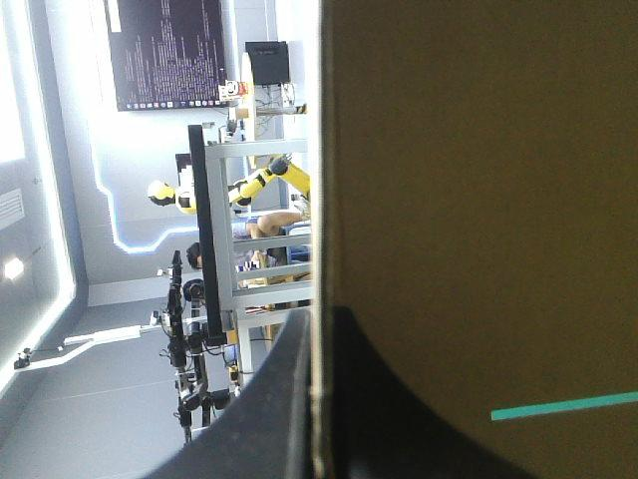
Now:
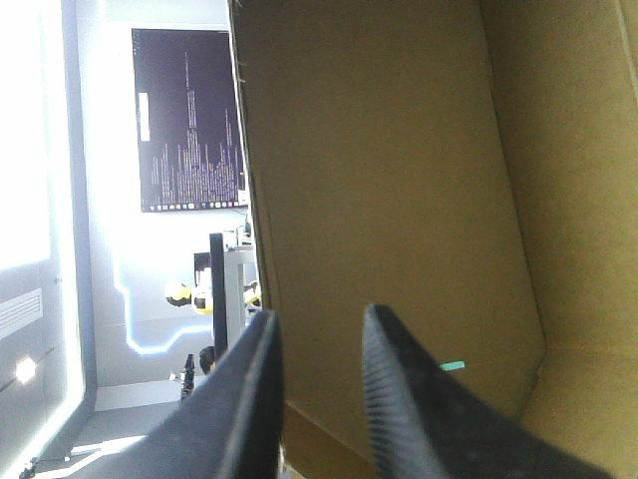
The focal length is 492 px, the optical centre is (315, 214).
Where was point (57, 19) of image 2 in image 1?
out of view
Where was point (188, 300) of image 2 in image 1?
[172, 200]
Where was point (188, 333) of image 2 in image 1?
[175, 233]
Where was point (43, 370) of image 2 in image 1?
[32, 269]
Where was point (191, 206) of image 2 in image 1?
[170, 104]
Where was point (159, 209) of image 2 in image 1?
[137, 107]
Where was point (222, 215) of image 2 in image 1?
[203, 113]
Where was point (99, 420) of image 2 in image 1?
[92, 314]
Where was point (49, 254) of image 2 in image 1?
[24, 154]
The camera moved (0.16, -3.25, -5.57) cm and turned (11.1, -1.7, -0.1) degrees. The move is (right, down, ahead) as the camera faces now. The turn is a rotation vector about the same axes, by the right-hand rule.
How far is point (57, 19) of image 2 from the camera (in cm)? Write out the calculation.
Match in image 1: out of view, so can't triangulate
Estimated depth ≈ 389.5 cm
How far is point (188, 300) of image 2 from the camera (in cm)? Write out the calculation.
Match in image 1: (172, 200)
Lens distortion: small
Without the rotation = (172, 200) rotated by (-11.1, 1.7, 0.1) degrees = (186, 296)
Parallax in y = 296 − 300 = -4 px, too small to triangulate
Estimated depth ≈ 285.9 cm
